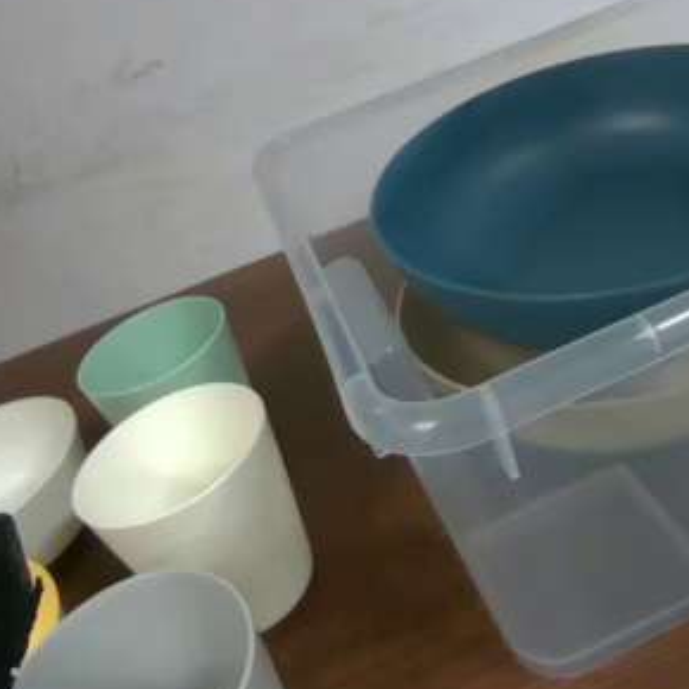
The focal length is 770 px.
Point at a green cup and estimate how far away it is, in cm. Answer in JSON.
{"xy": [169, 345], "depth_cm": 40.1}
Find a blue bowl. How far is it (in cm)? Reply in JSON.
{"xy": [611, 179], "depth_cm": 36.2}
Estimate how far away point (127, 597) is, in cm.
23.5
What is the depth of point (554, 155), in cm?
37.3
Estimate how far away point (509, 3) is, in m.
0.60
